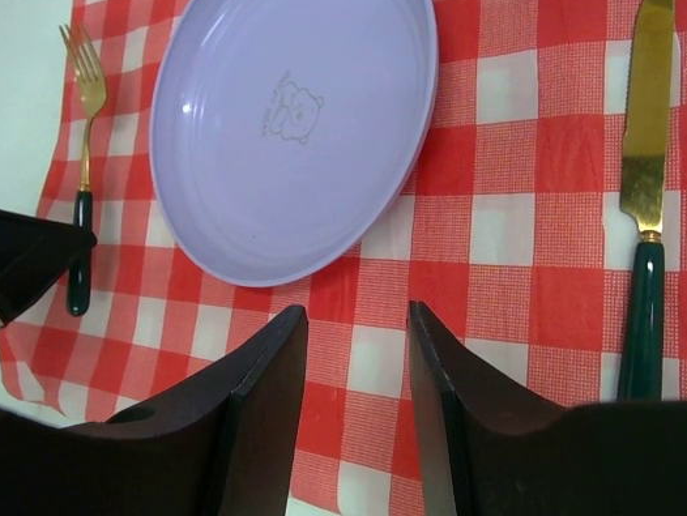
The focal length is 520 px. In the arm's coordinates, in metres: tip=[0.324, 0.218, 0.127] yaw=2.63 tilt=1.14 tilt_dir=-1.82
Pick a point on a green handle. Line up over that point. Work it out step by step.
Green handle: pixel (643, 316)
Spot straight below the gripper: (470, 326)
Offset right in the image ≈ 0.068 m
Offset up in the image ≈ 0.001 m
Image right, in the arm's axes = (cos(yaw), sin(yaw)) = (cos(2.63), sin(2.63)) = (-0.872, 0.490)
Image up, in the arm's axes = (-sin(yaw), cos(yaw)) = (-0.490, -0.872)
Move = offset right · image right + offset up · image up = 0.068 · (-0.872, 0.490) + 0.001 · (-0.490, -0.872) = (-0.060, 0.032) m
Target = tip + move = (0.324, 0.218) + (-0.060, 0.032) = (0.264, 0.250) m
Length of the move = √((-0.060)² + 0.032²) = 0.068 m
Already lined up (within 0.02 m)? 0.068 ≥ 0.02, so no
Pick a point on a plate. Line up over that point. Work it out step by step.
Plate: pixel (293, 101)
Spot straight below the gripper: (470, 326)
Offset right in the image ≈ -0.095 m
Offset up in the image ≈ 0.128 m
Image right, in the arm's axes = (cos(yaw), sin(yaw)) = (cos(2.63), sin(2.63)) = (-0.872, 0.490)
Image up, in the arm's axes = (-sin(yaw), cos(yaw)) = (-0.490, -0.872)
Move = offset right · image right + offset up · image up = -0.095 · (-0.872, 0.490) + 0.128 · (-0.490, -0.872) = (0.020, -0.158) m
Target = tip + move = (0.324, 0.218) + (0.020, -0.158) = (0.344, 0.060) m
Length of the move = √(0.020² + (-0.158)²) = 0.159 m
Already lined up (within 0.02 m)? 0.159 ≥ 0.02, so no
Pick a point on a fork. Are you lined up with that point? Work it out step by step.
Fork: pixel (92, 93)
Spot straight below the gripper: (470, 326)
Offset right in the image ≈ -0.288 m
Offset up in the image ≈ 0.186 m
Image right, in the arm's axes = (cos(yaw), sin(yaw)) = (cos(2.63), sin(2.63)) = (-0.872, 0.490)
Image up, in the arm's axes = (-sin(yaw), cos(yaw)) = (-0.490, -0.872)
Move = offset right · image right + offset up · image up = -0.288 · (-0.872, 0.490) + 0.186 · (-0.490, -0.872) = (0.160, -0.303) m
Target = tip + move = (0.324, 0.218) + (0.160, -0.303) = (0.484, -0.085) m
Length of the move = √(0.160² + (-0.303)²) = 0.343 m
Lined up (within 0.02 m)? 0.343 ≥ 0.02, so no
